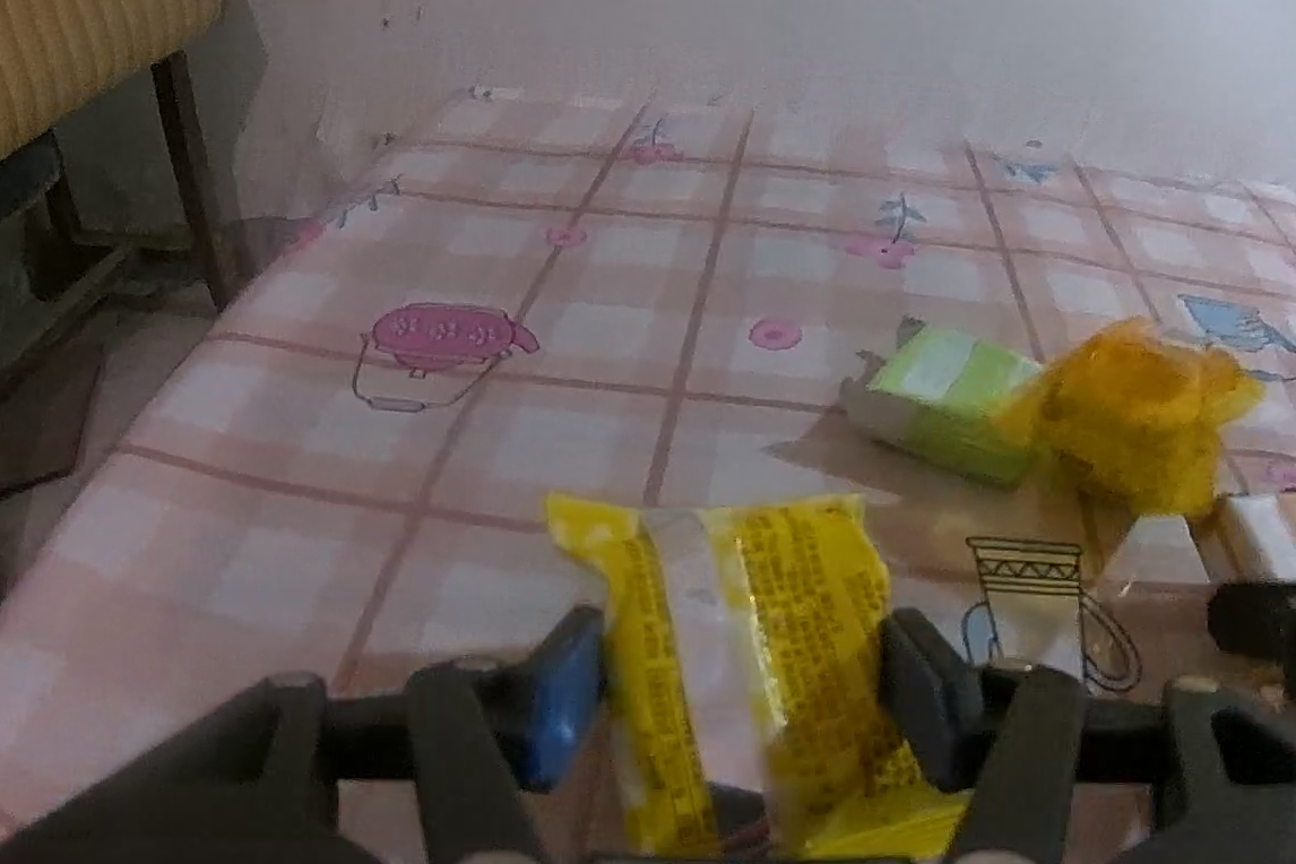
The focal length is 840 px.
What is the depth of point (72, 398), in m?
0.82
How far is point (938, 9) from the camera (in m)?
0.84
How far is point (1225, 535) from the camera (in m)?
0.22
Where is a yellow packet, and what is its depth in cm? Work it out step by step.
Pixel: (743, 619)
Edges: (610, 693), (877, 643)
Size in pixels = sqrt((877 - 610)**2 + (693 - 643)**2) = 272 px
Physical size ~ 4.4 cm
Depth = focal length * physical size / size in pixels = 840 * 4.4 / 272 = 13.6 cm
